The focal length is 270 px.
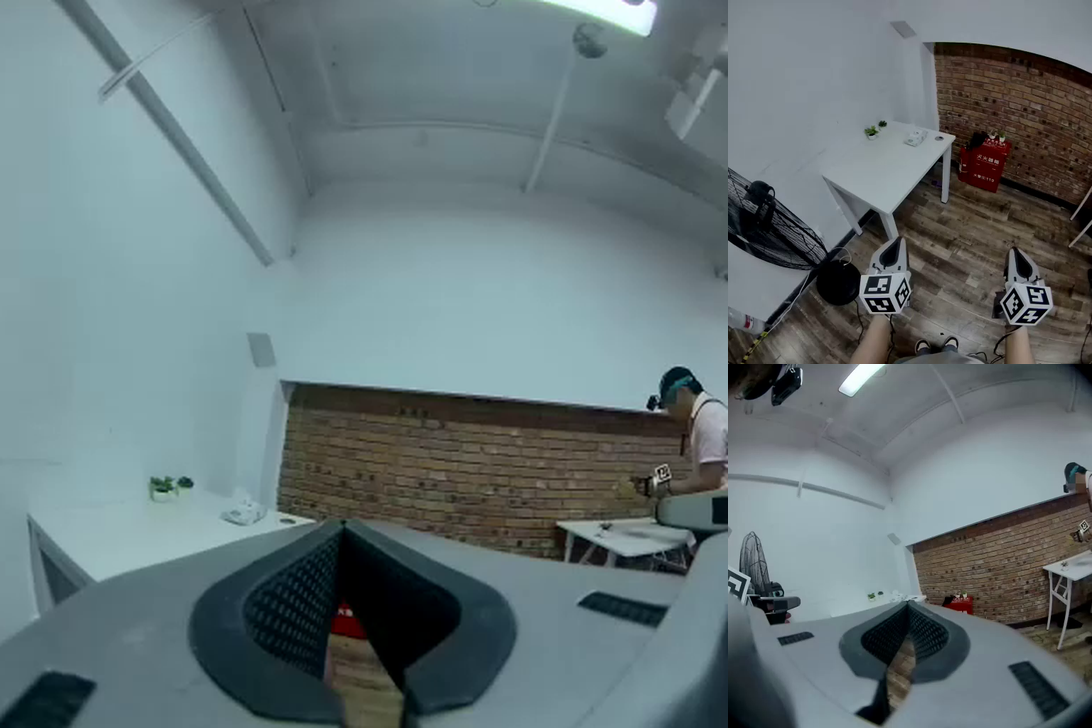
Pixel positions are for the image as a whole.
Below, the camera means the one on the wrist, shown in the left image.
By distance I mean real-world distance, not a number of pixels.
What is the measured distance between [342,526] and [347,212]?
2044 mm

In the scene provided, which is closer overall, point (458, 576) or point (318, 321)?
point (458, 576)

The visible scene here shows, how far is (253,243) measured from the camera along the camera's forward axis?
1.331 m

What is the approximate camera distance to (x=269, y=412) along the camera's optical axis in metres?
1.396

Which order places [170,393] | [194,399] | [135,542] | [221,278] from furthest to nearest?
[221,278], [194,399], [170,393], [135,542]

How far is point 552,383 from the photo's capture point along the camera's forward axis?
1313mm

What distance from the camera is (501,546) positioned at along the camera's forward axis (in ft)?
3.945

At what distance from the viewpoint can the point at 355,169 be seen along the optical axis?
1788 mm

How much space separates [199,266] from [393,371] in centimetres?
105.8

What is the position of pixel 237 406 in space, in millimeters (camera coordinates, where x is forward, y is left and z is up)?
(1326, 676, -223)

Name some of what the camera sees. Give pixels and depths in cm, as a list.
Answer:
- table (129,537): 44.4 cm
- pack (242,511): 76.9 cm

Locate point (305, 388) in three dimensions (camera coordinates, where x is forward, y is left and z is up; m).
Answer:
(1.614, 0.360, -0.152)

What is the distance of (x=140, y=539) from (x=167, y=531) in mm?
92

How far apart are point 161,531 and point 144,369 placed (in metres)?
0.541

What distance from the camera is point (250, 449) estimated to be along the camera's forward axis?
1.335 m

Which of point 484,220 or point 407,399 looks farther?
point 484,220

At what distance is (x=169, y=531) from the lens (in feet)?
1.809

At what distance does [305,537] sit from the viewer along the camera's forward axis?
8.4 centimetres
